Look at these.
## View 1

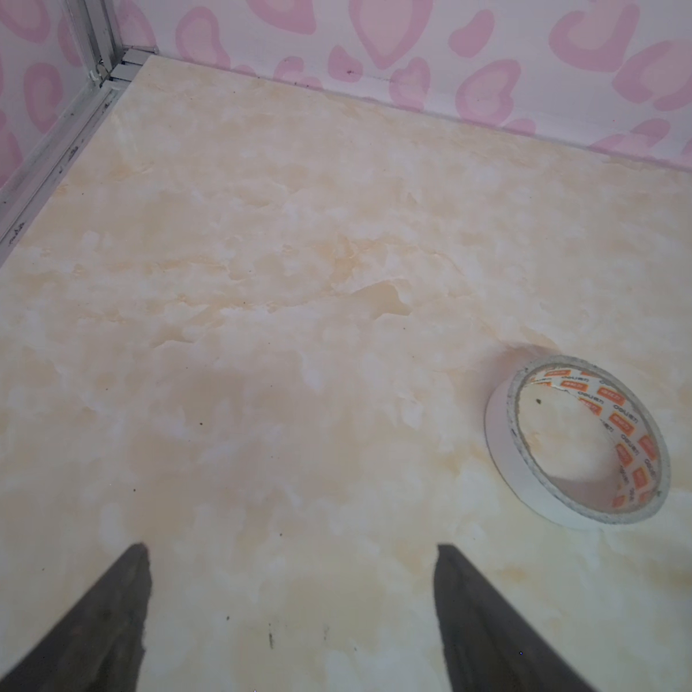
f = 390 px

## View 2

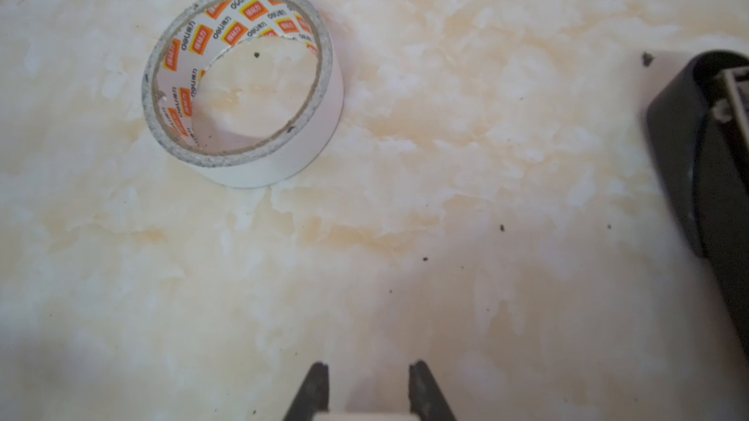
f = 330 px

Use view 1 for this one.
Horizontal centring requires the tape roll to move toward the left.
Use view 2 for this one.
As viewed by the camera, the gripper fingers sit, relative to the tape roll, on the right.
